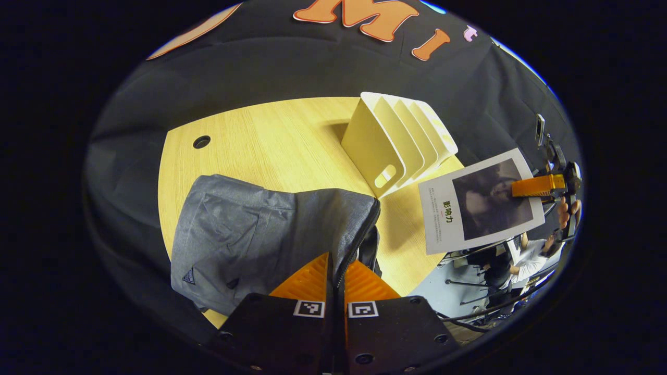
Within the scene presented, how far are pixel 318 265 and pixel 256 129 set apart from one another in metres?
0.468

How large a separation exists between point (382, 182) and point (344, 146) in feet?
0.536

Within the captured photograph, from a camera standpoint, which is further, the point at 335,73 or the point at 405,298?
the point at 335,73

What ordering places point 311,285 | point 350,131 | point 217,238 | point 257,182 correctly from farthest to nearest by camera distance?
point 350,131
point 257,182
point 217,238
point 311,285

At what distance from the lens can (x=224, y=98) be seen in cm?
36.7

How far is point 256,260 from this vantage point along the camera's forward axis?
24.3cm

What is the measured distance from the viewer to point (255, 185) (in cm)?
30.9

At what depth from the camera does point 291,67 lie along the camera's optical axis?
372mm

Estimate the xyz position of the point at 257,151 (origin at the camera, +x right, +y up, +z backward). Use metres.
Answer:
(-0.192, 0.115, -0.391)

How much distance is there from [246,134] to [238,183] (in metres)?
0.208

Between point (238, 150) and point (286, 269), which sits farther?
point (238, 150)

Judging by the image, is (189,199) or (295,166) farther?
(295,166)

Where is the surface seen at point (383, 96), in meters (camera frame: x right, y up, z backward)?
(0.138, 0.287, -0.366)

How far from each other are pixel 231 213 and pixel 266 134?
0.282m

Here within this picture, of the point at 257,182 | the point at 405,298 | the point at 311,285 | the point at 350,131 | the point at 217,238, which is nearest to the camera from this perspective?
the point at 405,298

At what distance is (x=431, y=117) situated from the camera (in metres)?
0.440

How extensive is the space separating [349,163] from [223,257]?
39.7 centimetres

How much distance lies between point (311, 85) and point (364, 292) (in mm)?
656

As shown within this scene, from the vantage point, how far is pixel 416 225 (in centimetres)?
41.5

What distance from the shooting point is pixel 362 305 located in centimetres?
6.2

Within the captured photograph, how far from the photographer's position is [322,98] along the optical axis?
0.594 metres

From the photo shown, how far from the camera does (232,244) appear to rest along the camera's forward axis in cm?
24.2

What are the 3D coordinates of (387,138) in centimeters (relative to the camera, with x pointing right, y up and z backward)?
(11.6, 12.4, -31.6)
